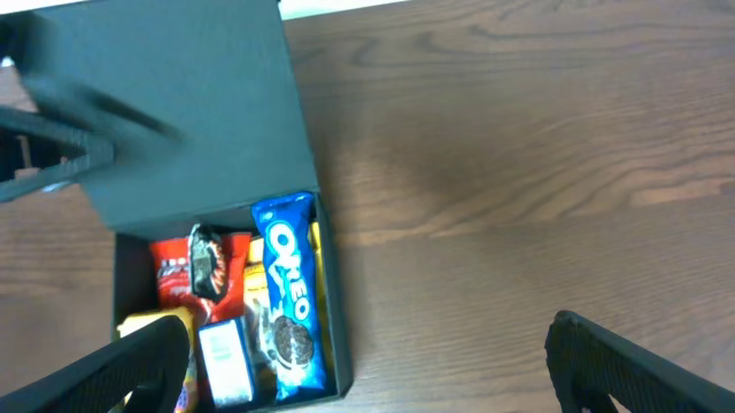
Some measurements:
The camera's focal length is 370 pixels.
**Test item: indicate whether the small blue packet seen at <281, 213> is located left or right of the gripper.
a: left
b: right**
a

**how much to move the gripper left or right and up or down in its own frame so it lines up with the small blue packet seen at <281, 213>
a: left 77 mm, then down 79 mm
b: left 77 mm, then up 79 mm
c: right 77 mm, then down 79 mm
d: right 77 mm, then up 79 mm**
a

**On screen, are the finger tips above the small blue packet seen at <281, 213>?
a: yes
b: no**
b

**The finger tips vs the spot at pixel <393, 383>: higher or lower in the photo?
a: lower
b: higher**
b

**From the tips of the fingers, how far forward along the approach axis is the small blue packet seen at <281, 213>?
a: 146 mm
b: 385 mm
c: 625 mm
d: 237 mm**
d

